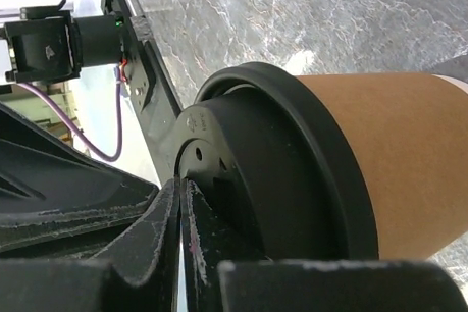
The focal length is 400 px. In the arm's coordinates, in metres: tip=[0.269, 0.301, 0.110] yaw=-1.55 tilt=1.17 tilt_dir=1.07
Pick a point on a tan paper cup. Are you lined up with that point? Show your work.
Tan paper cup: pixel (429, 140)
Where the gripper would land if lowered straight down: (375, 139)
Gap right in the picture ~ 0.057 m
Gap up in the picture ~ 0.032 m
Picture right, in the arm's axes = (cos(yaw), sin(yaw)) = (cos(-1.55), sin(-1.55)) = (0.021, -1.000)
Picture up, in the arm's axes = (-sin(yaw), cos(yaw)) = (1.000, 0.021)
Move = gap right * picture right + gap up * picture up = 0.057 * (0.021, -1.000) + 0.032 * (1.000, 0.021) = (0.033, -0.056) m
Goal = tip + move = (0.269, 0.301) + (0.033, -0.056) = (0.302, 0.245) m
Length of the move = sqrt(0.033**2 + (-0.056)**2) = 0.065 m
Lined up (within 0.02 m)? 0.065 >= 0.02, so no
